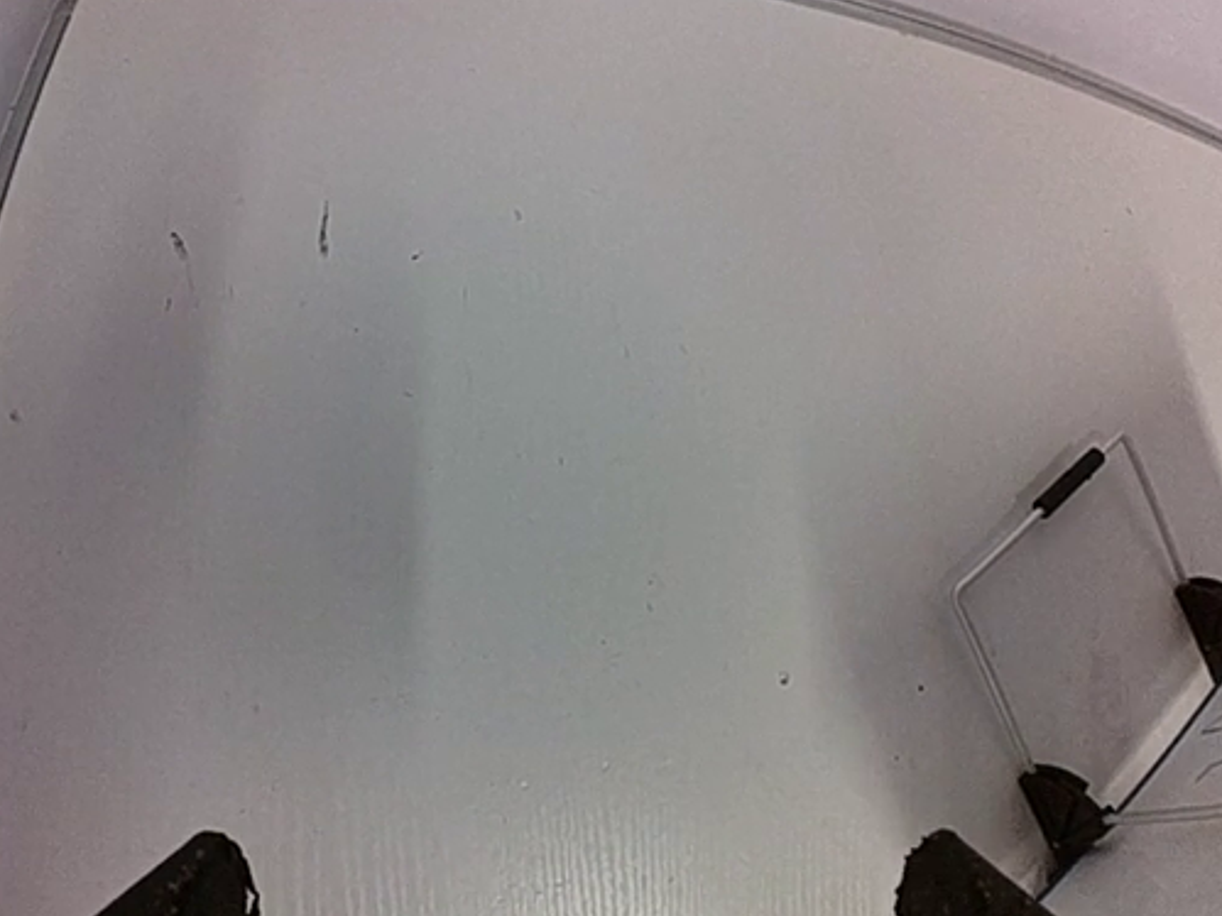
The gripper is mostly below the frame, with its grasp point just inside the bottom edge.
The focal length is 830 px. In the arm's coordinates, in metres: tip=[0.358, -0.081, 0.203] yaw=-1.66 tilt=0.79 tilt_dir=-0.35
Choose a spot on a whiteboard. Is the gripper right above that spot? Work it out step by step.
Whiteboard: pixel (1130, 902)
Where the gripper would land: (445, 775)
Offset right in the image ≈ 0.231 m
Offset up in the image ≈ -0.063 m
Image right, in the arm's axes = (cos(yaw), sin(yaw)) = (cos(-1.66), sin(-1.66)) = (-0.089, -0.996)
Image up, in the arm's axes = (-sin(yaw), cos(yaw)) = (0.996, -0.089)
Move = offset right × image right + offset up × image up = 0.231 × (-0.089, -0.996) + (-0.063) × (0.996, -0.089) = (-0.083, -0.224) m
Target = tip + move = (0.358, -0.081) + (-0.083, -0.224) = (0.275, -0.305) m
Distance to move = √((-0.083)² + (-0.224)²) = 0.239 m
Lined up (within 0.02 m)? 0.239 ≥ 0.02, so no
